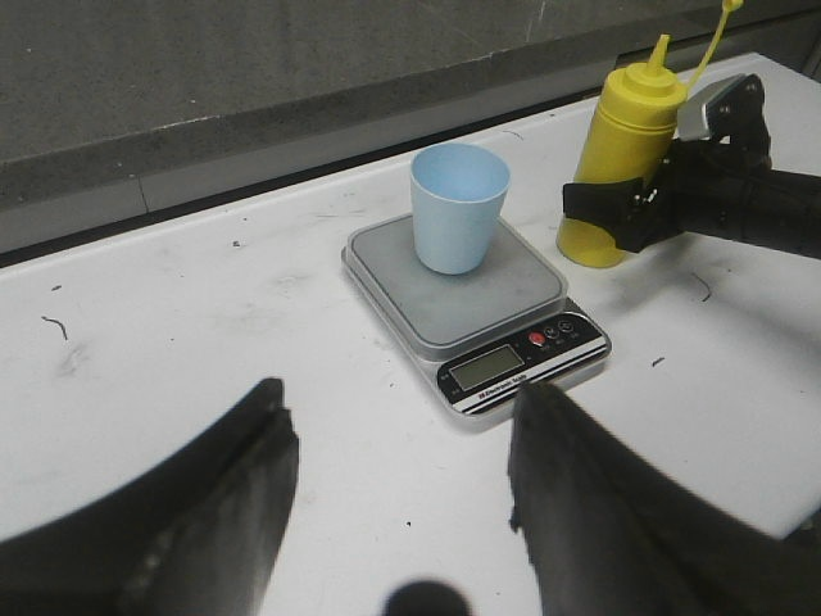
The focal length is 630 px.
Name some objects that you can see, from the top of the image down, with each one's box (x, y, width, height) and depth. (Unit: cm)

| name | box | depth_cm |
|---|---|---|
| light blue cup | [410, 142, 101, 133] | 50.3 |
| digital kitchen scale | [343, 214, 268, 208] | 47.0 |

